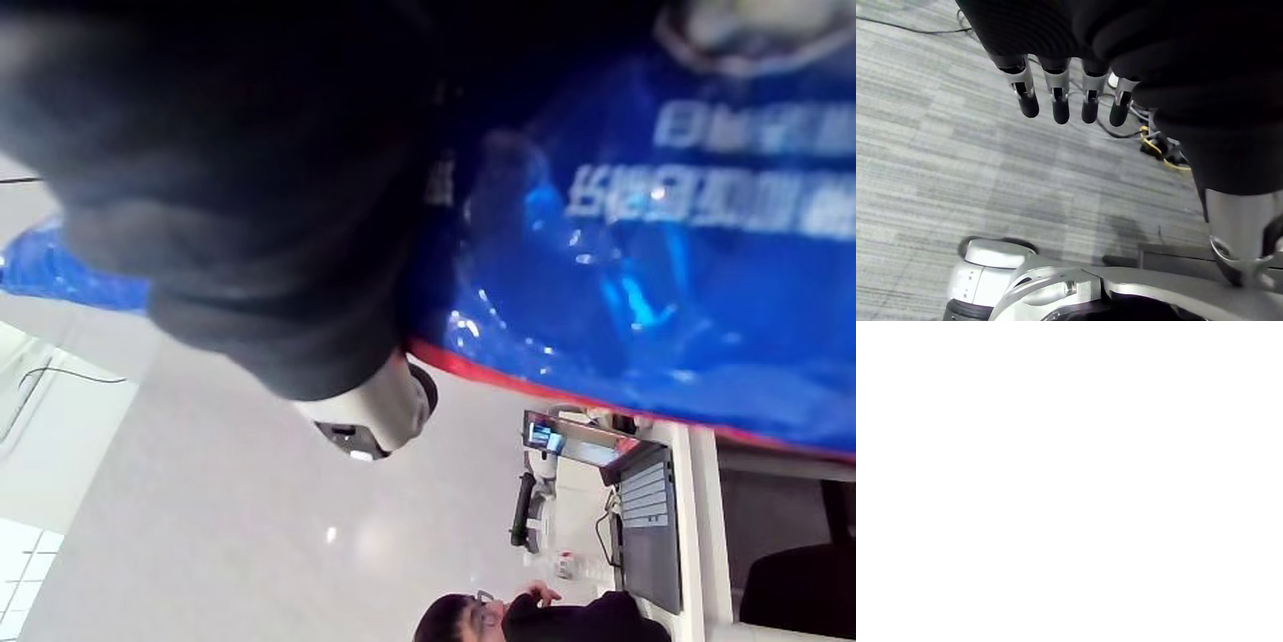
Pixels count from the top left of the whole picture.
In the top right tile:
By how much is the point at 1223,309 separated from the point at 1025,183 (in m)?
0.609

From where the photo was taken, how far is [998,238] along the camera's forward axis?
568 millimetres

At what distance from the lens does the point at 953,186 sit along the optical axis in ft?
1.881

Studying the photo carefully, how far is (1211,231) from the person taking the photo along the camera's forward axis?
0.075 metres

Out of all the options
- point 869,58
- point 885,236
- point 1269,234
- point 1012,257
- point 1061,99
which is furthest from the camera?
point 869,58

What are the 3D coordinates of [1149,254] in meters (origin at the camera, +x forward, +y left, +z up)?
(0.400, -0.145, -0.174)

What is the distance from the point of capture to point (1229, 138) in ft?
0.168

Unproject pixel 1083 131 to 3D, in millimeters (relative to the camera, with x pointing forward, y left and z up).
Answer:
(750, -28, 134)

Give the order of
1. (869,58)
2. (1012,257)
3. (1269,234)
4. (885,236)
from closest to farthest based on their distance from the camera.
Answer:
1. (1269,234)
2. (1012,257)
3. (885,236)
4. (869,58)

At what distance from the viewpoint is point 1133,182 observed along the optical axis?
0.760 metres

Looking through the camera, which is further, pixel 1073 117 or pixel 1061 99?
pixel 1073 117

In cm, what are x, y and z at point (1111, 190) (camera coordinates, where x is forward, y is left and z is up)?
(72.0, -12.8, -8.5)

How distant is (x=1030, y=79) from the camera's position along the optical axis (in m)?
0.138

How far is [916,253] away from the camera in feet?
1.652

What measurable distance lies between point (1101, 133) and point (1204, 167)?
724 millimetres

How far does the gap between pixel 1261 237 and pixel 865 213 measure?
0.731 metres

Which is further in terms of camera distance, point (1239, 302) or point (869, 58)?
point (869, 58)

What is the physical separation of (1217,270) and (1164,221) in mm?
520

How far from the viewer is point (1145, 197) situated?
76.1 cm

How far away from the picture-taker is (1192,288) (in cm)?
7.8

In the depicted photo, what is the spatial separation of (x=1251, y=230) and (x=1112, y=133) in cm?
74.5

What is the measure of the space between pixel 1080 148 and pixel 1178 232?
1.615 feet
